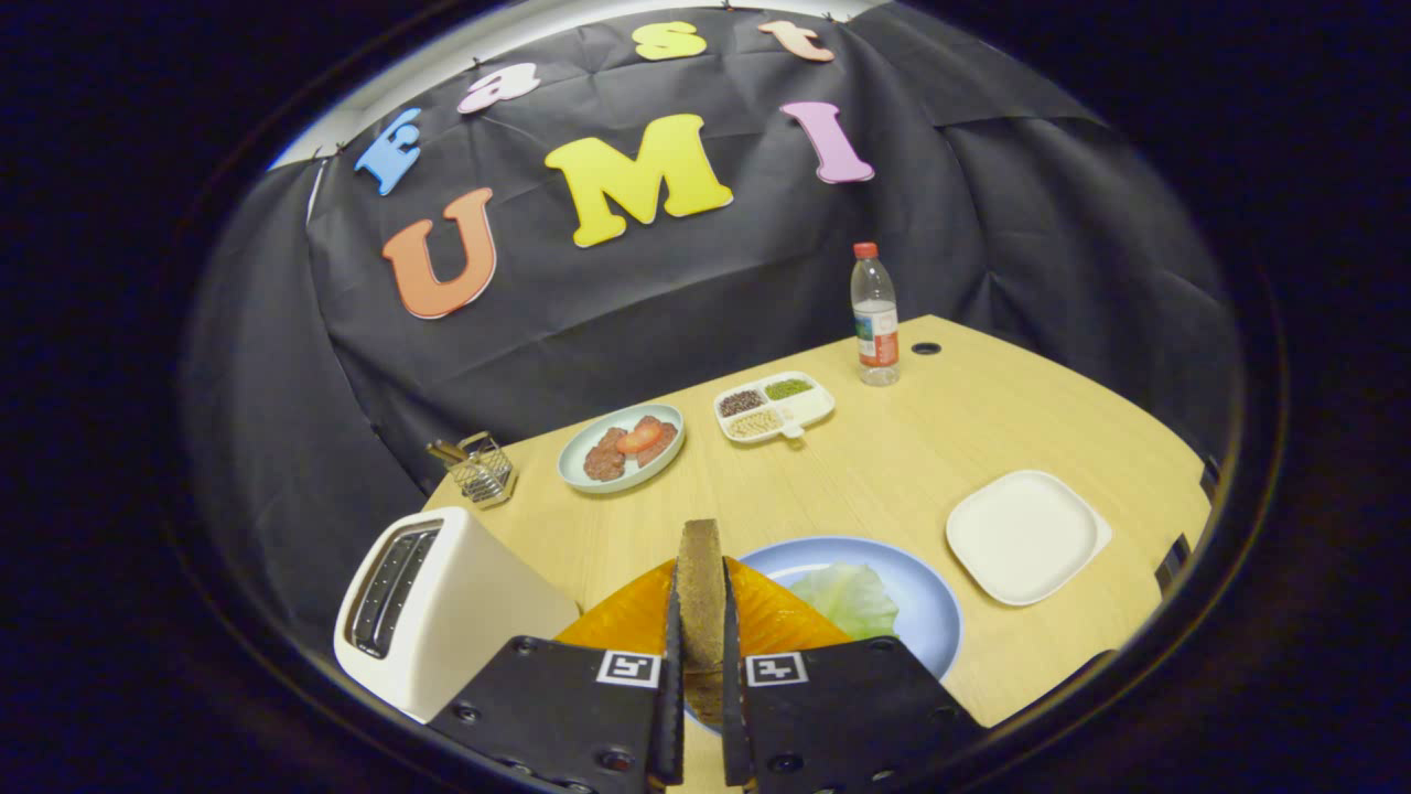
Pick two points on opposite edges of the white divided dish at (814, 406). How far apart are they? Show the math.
Real size ≈ 17.3 cm
Opposite edges: (720, 425), (829, 392)
Apparent size = √((829 - 720)² + (425 - 392)²) = 114 px
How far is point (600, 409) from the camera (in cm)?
77.9
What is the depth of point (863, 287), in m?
0.442
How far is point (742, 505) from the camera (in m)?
0.364
